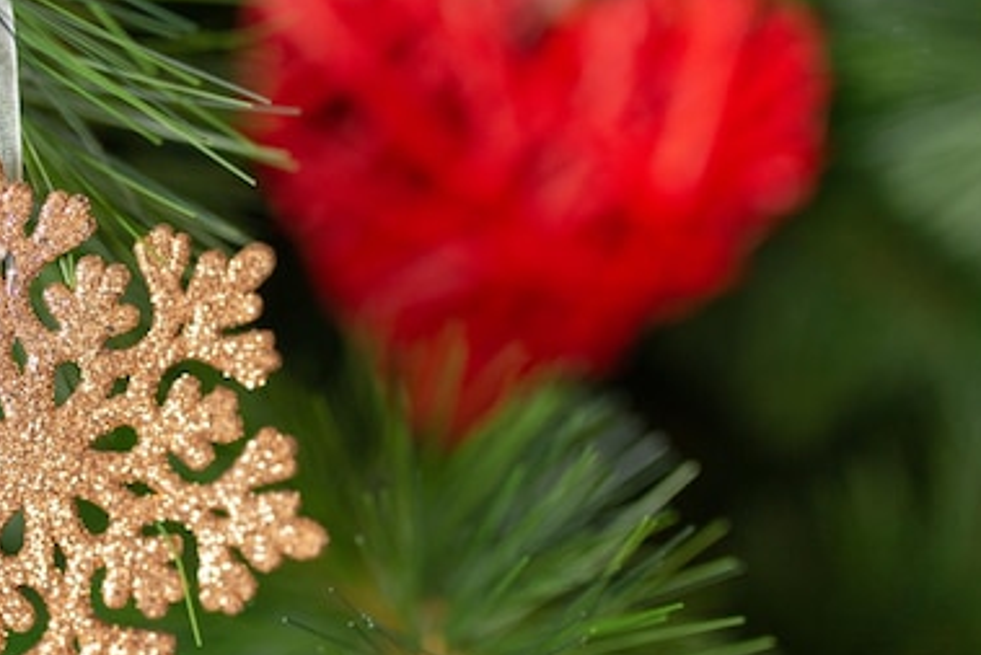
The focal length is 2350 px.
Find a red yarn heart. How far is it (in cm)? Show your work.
Position in the image: (518, 138)
Opposite edges: (254, 81), (803, 195)
Apparent span = √((803 - 254)² + (195 - 81)²) = 561 px
Real span ≈ 12.1 cm
Depth = focal length × real span / apparent span = 2350 × 12.1 / 561 = 50.7 cm
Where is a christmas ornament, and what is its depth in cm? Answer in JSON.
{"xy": [34, 456], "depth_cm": 36.7}
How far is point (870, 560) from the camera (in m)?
0.548
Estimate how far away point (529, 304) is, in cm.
52.7
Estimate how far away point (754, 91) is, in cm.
50.4
